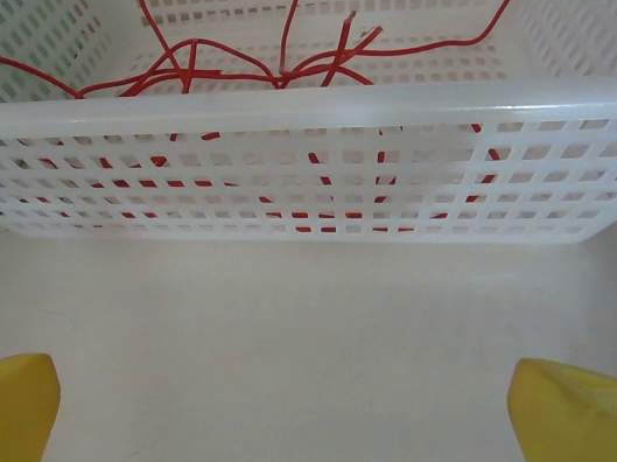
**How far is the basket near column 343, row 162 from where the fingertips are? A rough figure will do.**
around 0.07 meters

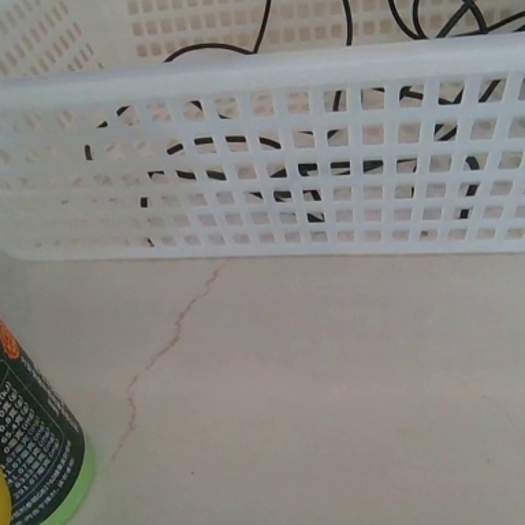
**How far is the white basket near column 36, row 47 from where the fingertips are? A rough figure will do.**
around 0.31 meters

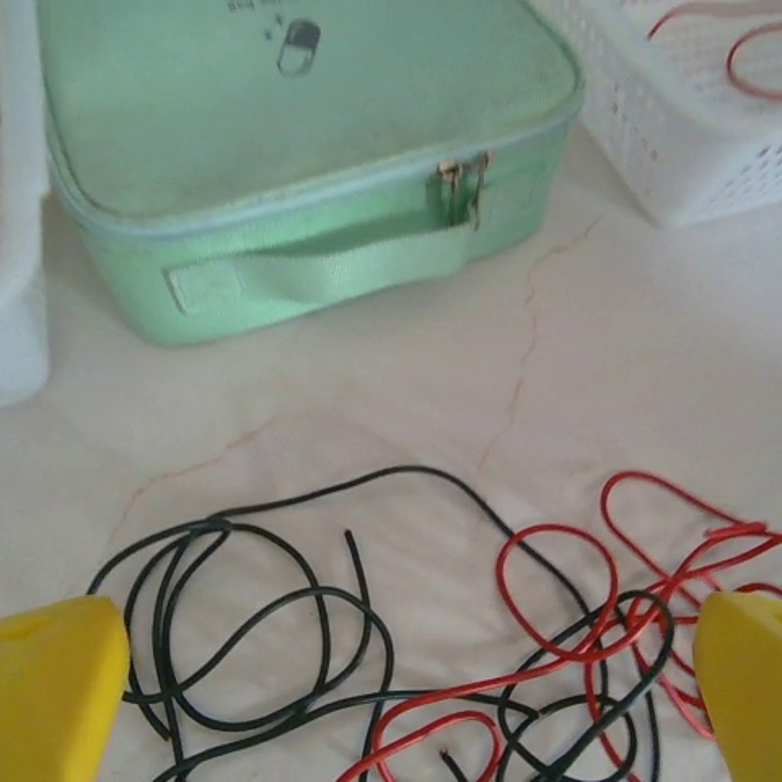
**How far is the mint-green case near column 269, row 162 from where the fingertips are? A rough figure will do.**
around 0.23 meters

